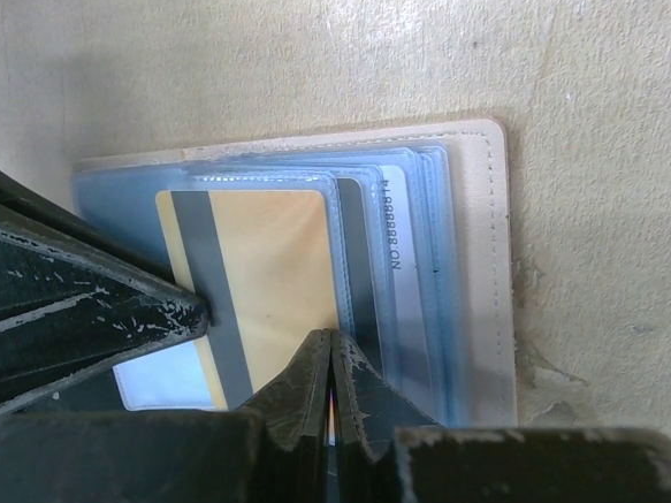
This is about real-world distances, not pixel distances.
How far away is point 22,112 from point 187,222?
104 millimetres

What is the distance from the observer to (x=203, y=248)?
0.519 feet

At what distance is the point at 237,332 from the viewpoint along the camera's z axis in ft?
0.538

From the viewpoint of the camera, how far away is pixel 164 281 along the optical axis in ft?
0.510

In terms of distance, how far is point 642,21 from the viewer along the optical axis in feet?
0.328

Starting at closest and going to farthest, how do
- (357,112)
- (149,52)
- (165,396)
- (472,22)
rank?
(472,22), (357,112), (149,52), (165,396)

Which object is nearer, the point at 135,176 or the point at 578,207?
the point at 578,207

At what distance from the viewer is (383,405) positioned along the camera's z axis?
0.283 ft

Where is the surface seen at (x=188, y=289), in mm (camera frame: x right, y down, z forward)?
(-49, 13, 166)

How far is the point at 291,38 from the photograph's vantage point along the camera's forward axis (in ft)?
0.450

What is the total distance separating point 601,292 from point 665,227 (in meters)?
0.021

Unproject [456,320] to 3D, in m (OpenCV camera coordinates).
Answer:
(0.033, 0.019, 0.135)

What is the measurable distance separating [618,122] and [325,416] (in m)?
0.088

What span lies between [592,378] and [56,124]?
205 mm

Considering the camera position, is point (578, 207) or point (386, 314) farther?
point (386, 314)

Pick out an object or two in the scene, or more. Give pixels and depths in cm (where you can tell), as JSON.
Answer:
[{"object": "card holder", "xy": [480, 265], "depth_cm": 13.1}, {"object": "clear sleeve", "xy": [425, 322]}]

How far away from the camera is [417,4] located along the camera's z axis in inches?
4.69

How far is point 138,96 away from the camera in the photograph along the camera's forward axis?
171mm
